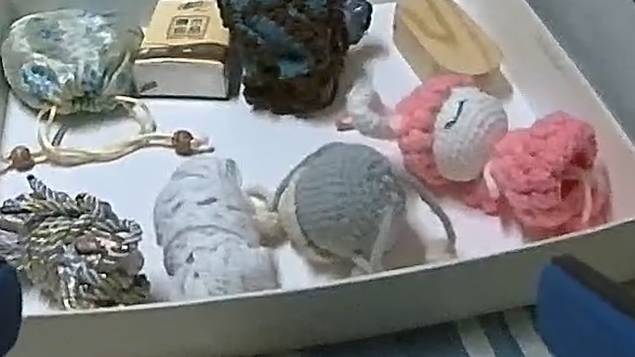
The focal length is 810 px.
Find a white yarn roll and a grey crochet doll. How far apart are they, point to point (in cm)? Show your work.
White yarn roll: at (211, 229), depth ~ 32.9 cm
Grey crochet doll: at (343, 205), depth ~ 33.9 cm
Gap in the image plane ~ 5.6 cm
Depth gap = 33.9 - 32.9 = 1.0 cm
Straight-line distance = sqrt(gap in the image plane**2 + depth gap**2) = sqrt(5.6**2 + 1.0**2) = 5.7 cm
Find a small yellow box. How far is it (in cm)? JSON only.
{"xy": [186, 48], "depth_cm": 46.8}
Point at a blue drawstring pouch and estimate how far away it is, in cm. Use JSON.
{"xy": [67, 62], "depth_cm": 44.7}
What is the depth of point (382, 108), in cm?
45.9
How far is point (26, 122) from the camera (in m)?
0.451
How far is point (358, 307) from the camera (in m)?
0.313
